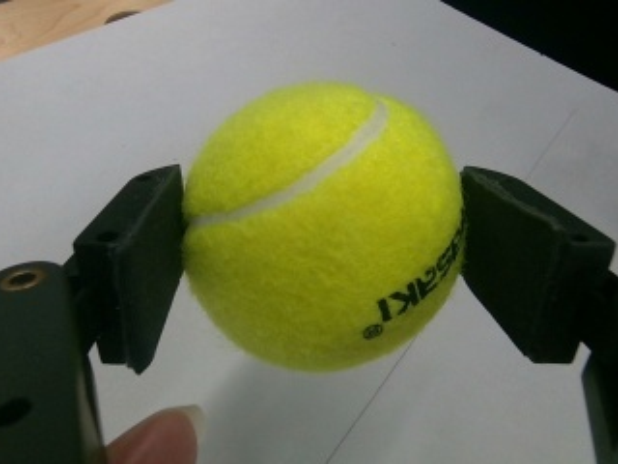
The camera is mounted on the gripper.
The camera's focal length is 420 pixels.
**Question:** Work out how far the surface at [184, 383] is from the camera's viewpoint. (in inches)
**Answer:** 6.6 inches

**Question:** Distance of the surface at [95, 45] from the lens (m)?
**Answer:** 0.285 metres

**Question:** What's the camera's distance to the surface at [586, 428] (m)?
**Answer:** 0.192 metres

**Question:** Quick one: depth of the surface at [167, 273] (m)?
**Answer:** 0.086 metres

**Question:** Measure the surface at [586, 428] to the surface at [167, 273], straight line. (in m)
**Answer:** 0.203 metres

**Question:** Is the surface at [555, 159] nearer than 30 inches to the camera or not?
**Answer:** yep

